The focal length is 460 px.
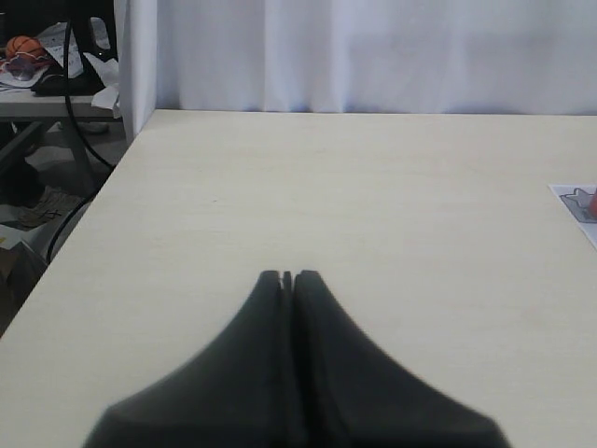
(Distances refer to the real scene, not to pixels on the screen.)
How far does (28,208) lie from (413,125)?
4.126 feet

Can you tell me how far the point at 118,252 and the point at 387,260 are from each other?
0.810 ft

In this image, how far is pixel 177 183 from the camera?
0.53m

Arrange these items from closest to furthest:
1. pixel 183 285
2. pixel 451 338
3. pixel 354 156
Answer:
pixel 451 338, pixel 183 285, pixel 354 156

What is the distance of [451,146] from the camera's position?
589 mm

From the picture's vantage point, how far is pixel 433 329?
341 mm

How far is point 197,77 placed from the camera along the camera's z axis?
672 mm

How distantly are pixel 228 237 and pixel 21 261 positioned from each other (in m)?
0.58

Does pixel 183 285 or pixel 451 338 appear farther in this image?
pixel 183 285

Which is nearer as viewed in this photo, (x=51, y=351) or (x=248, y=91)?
(x=51, y=351)

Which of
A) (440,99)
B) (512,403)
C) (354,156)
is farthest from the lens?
(440,99)

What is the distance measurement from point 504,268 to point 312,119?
13.90 inches

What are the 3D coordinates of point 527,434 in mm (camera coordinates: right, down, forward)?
(134, 135, 270)

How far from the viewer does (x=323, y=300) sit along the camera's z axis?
0.10 meters

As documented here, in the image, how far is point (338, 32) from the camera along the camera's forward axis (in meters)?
0.62

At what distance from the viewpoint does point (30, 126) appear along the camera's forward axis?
95.5cm

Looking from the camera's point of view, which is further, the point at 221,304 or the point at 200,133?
the point at 200,133

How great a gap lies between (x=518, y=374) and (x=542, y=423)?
35 mm

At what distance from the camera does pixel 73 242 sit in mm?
444

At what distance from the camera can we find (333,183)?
0.52 metres

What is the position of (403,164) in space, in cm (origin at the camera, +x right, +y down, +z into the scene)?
(12.8, -4.6, 55.2)

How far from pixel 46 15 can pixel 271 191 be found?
0.88m

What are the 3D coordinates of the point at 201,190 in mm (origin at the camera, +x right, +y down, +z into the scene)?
(-107, -14, 512)
